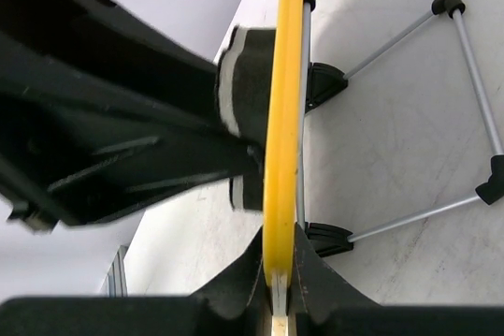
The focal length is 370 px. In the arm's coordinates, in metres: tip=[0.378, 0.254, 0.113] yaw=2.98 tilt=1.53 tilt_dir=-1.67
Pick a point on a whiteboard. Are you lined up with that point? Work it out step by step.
Whiteboard: pixel (286, 102)
Spot straight below the gripper: (430, 290)
Error right in the picture ≈ 0.059 m (measured in the arm's xy plane; from this camera angle, the point appears left of the landing spot)
Error up in the picture ≈ -0.003 m
Picture right, in the arm's axes = (cos(yaw), sin(yaw)) = (cos(2.98), sin(2.98)) = (-0.987, 0.161)
Picture up, in the arm's axes = (-sin(yaw), cos(yaw)) = (-0.161, -0.987)
Move = error right * picture right + error up * picture up = 0.059 * (-0.987, 0.161) + (-0.003) * (-0.161, -0.987) = (-0.058, 0.012) m
Goal = tip + move = (0.378, 0.254) + (-0.058, 0.012) = (0.320, 0.266) m
Distance to move = sqrt((-0.058)^2 + 0.012^2) = 0.059 m
Lined up (within 0.02 m)? 0.059 >= 0.02, so no
